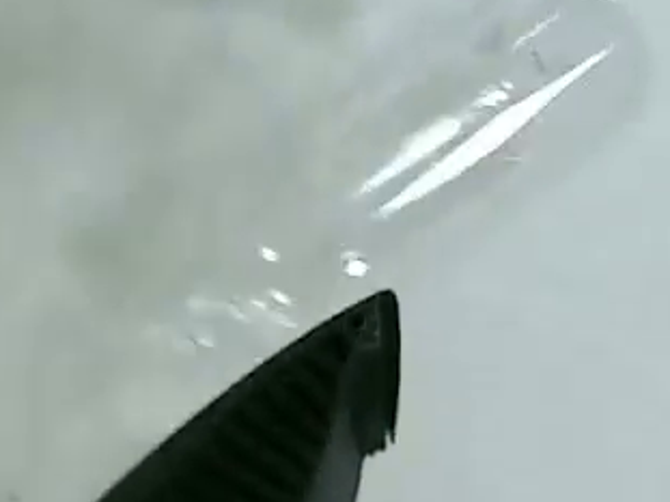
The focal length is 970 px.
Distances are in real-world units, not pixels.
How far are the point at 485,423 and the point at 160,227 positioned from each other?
87 mm

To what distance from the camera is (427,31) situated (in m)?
0.224

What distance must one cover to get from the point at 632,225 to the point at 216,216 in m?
0.111

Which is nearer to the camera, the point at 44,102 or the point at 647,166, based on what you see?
the point at 44,102

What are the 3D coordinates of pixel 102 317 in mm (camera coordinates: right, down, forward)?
(-43, 12, 191)

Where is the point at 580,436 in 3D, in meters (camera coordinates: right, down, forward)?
(0.061, 0.047, 0.238)

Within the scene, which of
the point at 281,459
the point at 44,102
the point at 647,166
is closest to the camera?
the point at 281,459

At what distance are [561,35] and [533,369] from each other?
85 millimetres

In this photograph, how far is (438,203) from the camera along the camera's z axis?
0.223m

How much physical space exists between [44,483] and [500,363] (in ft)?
0.330

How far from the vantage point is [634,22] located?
25.2 cm

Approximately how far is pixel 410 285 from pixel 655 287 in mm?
75

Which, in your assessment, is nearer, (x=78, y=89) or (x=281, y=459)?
(x=281, y=459)

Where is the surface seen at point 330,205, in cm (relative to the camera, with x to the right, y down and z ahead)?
(-0.1, -1.0, 21.1)

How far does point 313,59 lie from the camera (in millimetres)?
212

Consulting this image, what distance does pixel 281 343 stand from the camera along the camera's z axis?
0.675 feet

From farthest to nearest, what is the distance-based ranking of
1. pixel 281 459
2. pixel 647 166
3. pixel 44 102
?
1. pixel 647 166
2. pixel 44 102
3. pixel 281 459

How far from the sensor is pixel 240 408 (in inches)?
4.55

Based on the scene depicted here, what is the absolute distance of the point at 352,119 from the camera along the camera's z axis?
21.5cm

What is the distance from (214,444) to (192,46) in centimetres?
11.2

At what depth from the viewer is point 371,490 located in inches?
8.37

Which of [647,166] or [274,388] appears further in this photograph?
[647,166]

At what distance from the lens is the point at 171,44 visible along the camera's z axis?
20.0 centimetres
